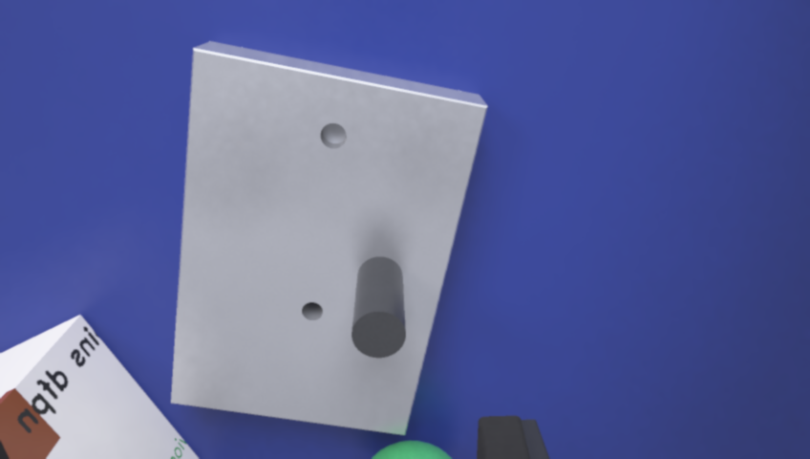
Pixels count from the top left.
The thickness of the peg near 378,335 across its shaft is 1.5cm.
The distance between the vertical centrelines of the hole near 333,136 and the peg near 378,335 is 4.8cm.
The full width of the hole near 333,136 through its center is 0.8cm.
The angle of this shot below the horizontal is 67 degrees.
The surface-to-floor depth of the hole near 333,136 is 0.6cm.
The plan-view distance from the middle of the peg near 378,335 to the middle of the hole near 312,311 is 2.5cm.
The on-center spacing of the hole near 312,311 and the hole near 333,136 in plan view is 5.9cm.
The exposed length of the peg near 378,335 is 3.3cm.
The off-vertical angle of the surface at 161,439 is 0 degrees.
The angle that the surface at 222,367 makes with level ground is 0 degrees.
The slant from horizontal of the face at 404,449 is 77 degrees.
